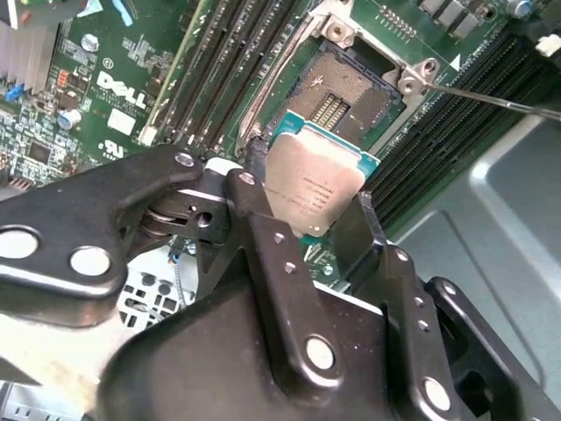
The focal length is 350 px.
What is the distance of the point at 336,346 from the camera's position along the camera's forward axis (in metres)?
0.065

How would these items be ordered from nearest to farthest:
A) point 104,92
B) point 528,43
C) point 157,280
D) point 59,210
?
point 59,210, point 528,43, point 104,92, point 157,280

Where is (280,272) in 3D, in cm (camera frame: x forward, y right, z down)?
(7.5, 0.0, 1.4)

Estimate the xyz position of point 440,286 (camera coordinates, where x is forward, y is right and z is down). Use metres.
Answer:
(0.113, 0.053, 0.026)

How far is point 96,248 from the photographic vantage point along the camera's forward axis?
0.205 ft

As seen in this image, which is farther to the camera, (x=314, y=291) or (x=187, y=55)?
(x=187, y=55)

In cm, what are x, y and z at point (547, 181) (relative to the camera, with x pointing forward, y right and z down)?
(16.8, 13.1, -1.3)

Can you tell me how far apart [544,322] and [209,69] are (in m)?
0.186

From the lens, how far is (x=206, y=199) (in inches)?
4.01

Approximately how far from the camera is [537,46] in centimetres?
15.4

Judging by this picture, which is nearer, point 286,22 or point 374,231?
point 374,231

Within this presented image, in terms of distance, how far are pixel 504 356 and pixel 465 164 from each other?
0.142 meters

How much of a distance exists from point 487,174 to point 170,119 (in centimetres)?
18.4

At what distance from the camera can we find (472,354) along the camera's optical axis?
3.81 inches

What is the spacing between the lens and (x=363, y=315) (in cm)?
8.8

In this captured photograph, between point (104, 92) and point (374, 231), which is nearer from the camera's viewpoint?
point (374, 231)

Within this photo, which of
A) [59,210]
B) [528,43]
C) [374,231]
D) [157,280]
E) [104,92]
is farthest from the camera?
[157,280]

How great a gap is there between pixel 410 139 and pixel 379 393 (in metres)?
0.158

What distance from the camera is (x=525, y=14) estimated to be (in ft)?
0.506

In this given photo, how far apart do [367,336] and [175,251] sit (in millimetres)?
179

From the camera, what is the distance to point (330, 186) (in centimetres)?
14.7

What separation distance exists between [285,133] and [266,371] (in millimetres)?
94

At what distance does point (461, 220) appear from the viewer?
19.8cm
